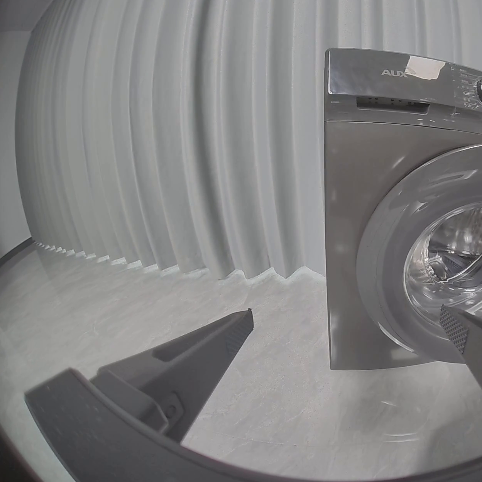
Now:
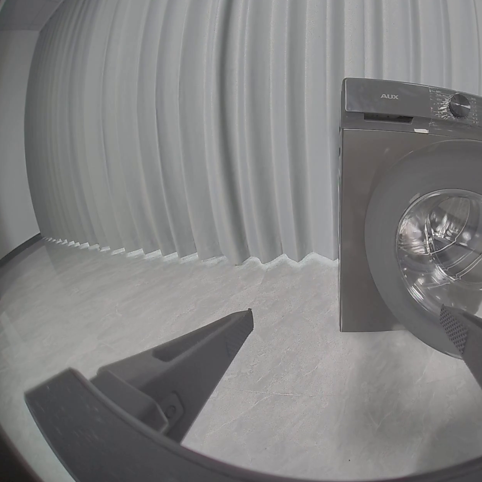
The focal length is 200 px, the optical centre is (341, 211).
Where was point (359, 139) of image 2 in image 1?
[349, 137]
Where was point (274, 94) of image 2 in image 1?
[256, 85]
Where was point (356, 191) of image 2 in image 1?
[345, 211]
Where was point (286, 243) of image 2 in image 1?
[273, 256]
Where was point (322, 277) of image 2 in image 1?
[313, 298]
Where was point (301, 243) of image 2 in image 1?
[289, 257]
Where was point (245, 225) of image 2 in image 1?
[227, 236]
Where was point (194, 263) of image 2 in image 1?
[175, 276]
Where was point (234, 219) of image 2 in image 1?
[214, 230]
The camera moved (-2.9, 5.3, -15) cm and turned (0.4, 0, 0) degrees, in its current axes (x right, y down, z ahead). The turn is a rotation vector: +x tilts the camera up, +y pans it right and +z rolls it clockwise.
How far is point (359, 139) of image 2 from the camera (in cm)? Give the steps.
In image 1: (349, 137)
Lens distortion: small
With the camera's turn undone = (349, 137) rotated by (-0.4, 0, 0) degrees = (349, 139)
Disparity in x = 349 - 359 = -10 px
Pixels from centre = 349 - 341 = 8 px
Depth = (focal length * move right - pixels from centre * move ahead) / disparity = (200 * (-2.9) - 8 * (-15)) / (-10) = (-580 - (-120)) / (-10) = -460 / (-10) = 46.0 cm
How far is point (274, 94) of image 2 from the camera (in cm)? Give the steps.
In image 1: (256, 85)
Lens distortion: too large to triangulate
Estimated depth ≈ 86.4 cm
